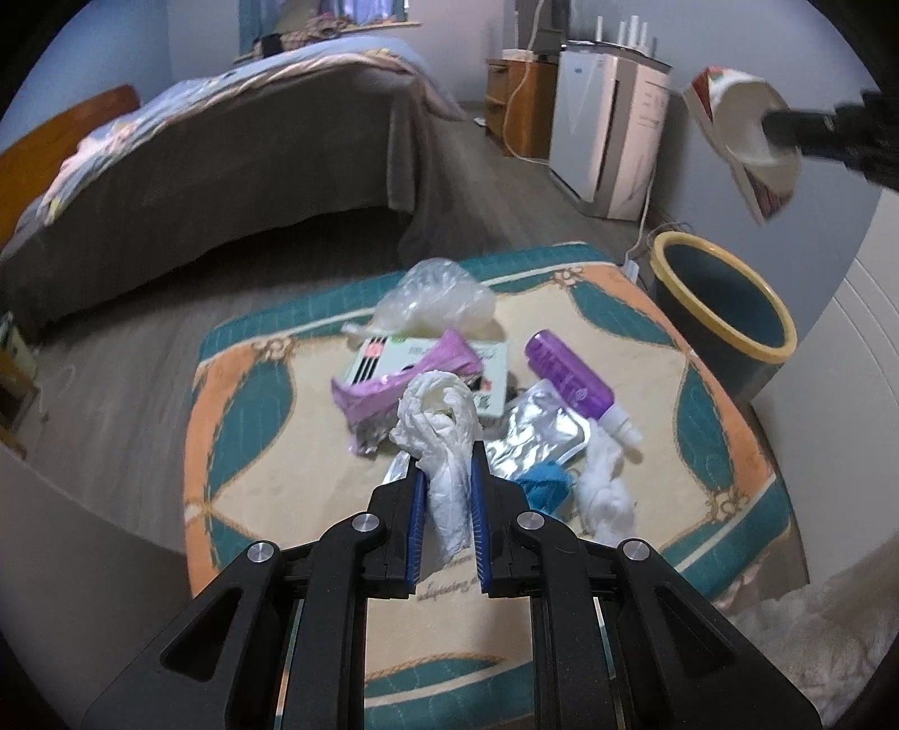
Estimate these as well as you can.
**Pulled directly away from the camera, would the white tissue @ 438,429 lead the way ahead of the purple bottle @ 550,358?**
no

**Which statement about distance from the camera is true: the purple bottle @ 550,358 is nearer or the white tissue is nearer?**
the white tissue is nearer

